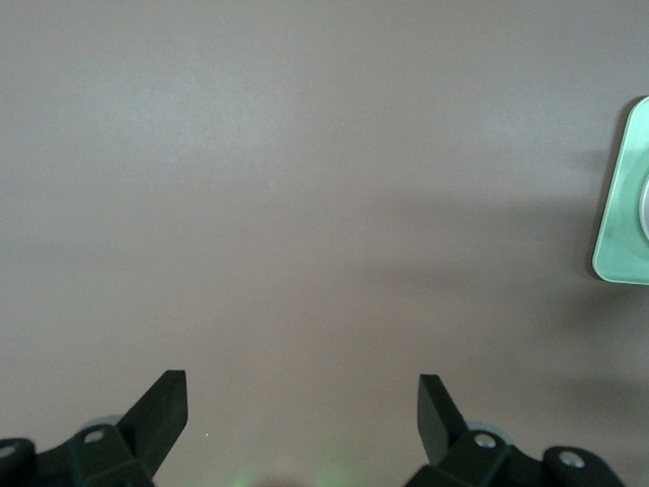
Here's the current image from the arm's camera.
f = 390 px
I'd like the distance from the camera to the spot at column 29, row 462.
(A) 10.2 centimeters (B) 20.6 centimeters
(A)
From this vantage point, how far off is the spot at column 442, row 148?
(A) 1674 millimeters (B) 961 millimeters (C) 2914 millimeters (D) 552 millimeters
(D)
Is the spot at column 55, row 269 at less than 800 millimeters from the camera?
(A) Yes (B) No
(A)
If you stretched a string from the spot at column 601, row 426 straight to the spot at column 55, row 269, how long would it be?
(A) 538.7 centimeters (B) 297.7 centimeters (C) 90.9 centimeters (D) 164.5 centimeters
(C)
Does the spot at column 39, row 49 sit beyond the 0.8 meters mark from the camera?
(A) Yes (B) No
(B)
